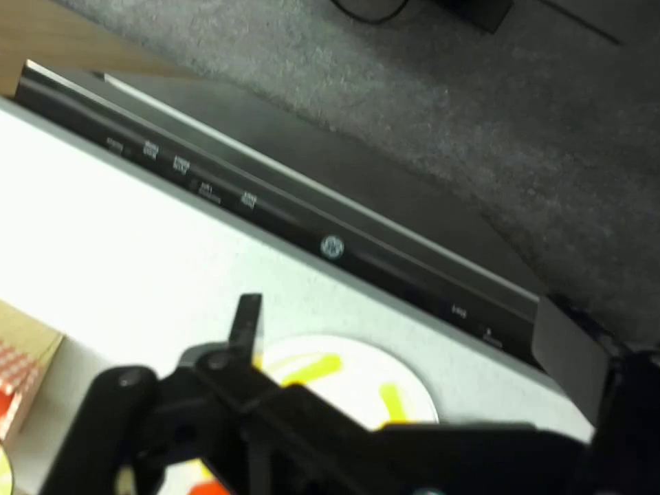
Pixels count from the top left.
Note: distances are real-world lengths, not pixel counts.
The vector from the point at 174,396 to the point at 453,266 has a length of 43.1 centimeters.
Relative to the camera, the point at 517,91 sits at a depth of 120.6 centimeters.
The camera is separated from the point at 174,396 by 11.0 centimeters.
The distance from the camera to the point at 373,232 is 48.3 centimeters.
Measured from the camera, the point at 557,245 is 132.2 centimeters away.
